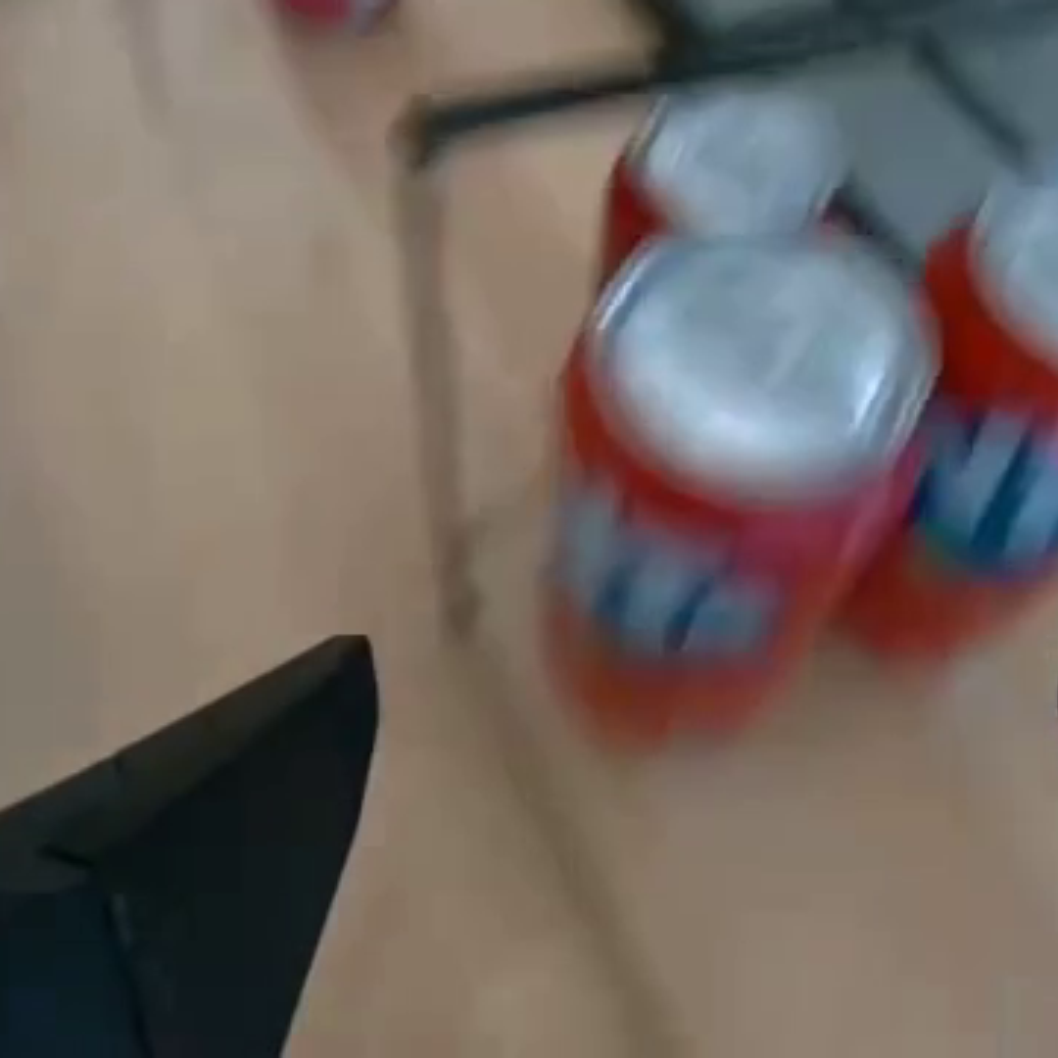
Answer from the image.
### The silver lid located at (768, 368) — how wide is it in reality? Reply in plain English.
It's about 5.6 centimeters across.

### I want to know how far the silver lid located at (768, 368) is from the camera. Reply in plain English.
The camera is 14.8 centimeters from the silver lid located at (768, 368).

